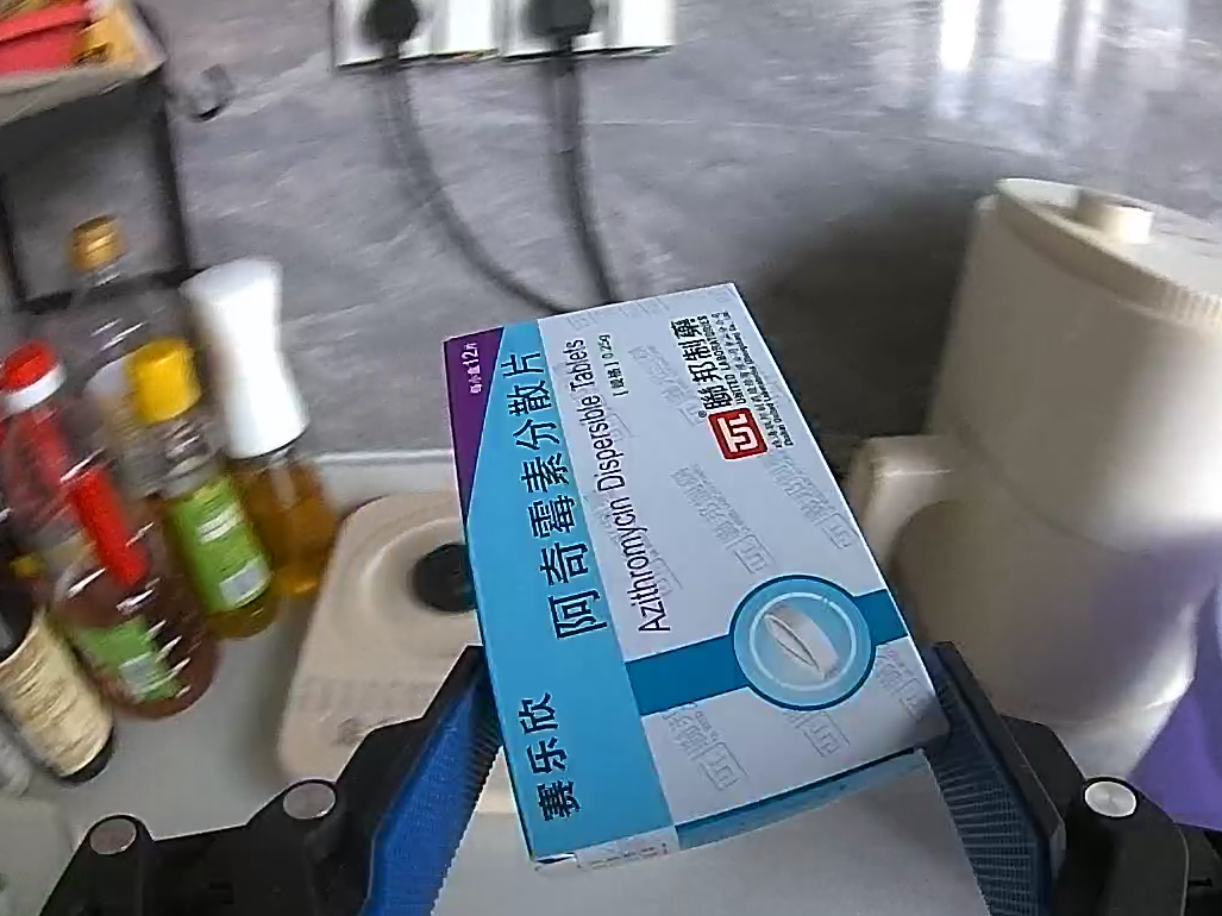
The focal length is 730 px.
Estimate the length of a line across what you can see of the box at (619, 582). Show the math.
Real size ≈ 6.0 cm
Edge pixels: (478, 612), (859, 532)
Apparent size = √((859 - 478)² + (612 - 532)²) = 389 px
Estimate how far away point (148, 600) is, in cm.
29.8
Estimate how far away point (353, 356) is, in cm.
41.8
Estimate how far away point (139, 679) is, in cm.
29.9
